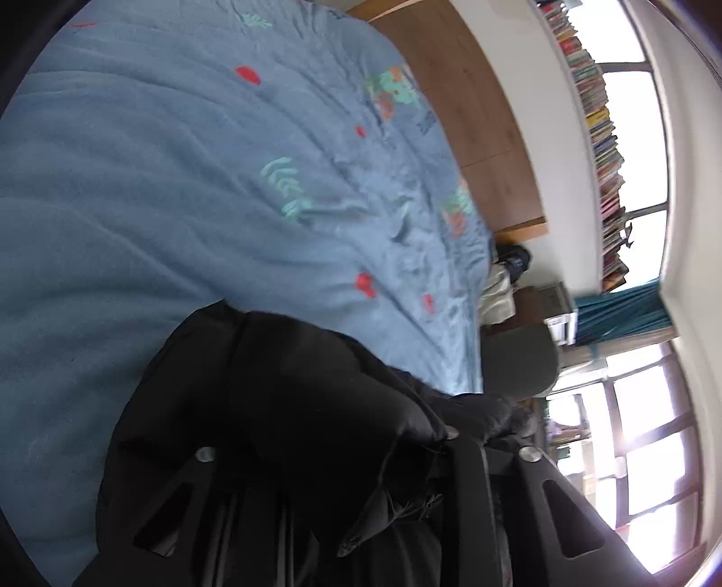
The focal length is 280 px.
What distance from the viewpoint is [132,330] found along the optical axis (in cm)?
12.0

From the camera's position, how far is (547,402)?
154.8 cm

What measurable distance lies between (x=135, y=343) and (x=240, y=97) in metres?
0.282

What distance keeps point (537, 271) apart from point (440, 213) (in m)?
1.164

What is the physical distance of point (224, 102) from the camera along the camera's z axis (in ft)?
0.668

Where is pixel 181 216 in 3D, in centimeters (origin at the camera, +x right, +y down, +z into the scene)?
(-13.5, -6.6, 16.1)

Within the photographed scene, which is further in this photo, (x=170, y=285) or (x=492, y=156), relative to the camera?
(x=492, y=156)

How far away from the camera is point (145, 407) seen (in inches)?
3.26

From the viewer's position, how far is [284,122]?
0.288 m

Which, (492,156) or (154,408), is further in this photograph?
(492,156)

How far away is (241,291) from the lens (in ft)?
0.646

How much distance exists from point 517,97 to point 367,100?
901 millimetres

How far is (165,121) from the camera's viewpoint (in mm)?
145

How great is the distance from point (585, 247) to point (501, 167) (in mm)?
870

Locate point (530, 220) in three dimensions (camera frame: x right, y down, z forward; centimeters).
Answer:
(95.6, -50.5, 134.5)

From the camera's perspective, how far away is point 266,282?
220 mm

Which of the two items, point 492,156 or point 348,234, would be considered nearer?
point 348,234
